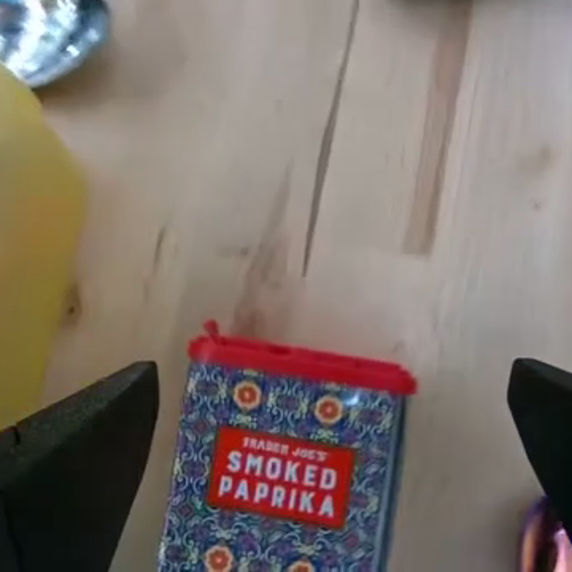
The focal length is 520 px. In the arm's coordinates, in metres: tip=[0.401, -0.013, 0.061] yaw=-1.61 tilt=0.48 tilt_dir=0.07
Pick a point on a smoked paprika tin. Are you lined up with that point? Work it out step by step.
Smoked paprika tin: at (280, 463)
Spot straight below the gripper: (331, 375)
Offset right in the image ≈ -0.014 m
Offset up in the image ≈ -0.023 m
Image right, in the arm's axes = (cos(yaw), sin(yaw)) = (cos(-1.61), sin(-1.61)) = (-0.039, -0.999)
Image up, in the arm's axes = (-sin(yaw), cos(yaw)) = (0.999, -0.039)
Move = offset right × image right + offset up × image up = -0.014 × (-0.039, -0.999) + (-0.023) × (0.999, -0.039) = (-0.022, 0.015) m
Target = tip + move = (0.401, -0.013) + (-0.022, 0.015) = (0.379, 0.002) m
Length of the move = √((-0.022)² + 0.015²) = 0.027 m
Lined up (within 0.02 m)? 0.027 ≥ 0.02, so no
